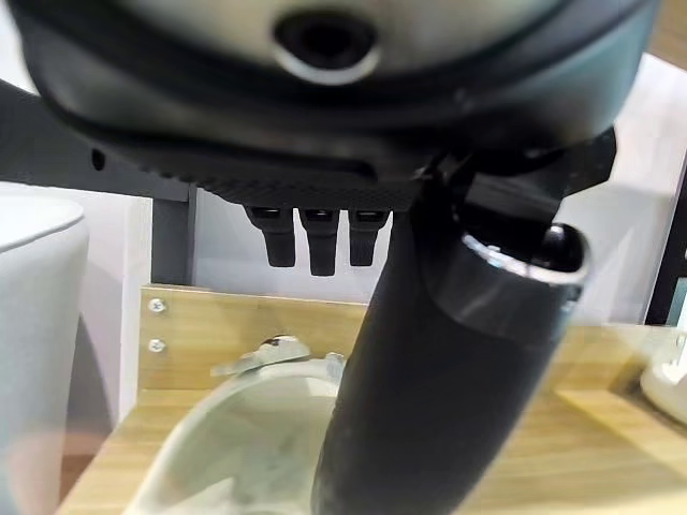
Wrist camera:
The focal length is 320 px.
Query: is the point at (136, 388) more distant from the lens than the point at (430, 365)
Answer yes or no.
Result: Yes
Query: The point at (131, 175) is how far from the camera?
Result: Approximately 22.1 centimeters
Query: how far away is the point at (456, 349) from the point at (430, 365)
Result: Approximately 0.7 centimeters
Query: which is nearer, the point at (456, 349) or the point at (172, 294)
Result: The point at (456, 349)
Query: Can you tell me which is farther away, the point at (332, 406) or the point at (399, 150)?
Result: The point at (332, 406)
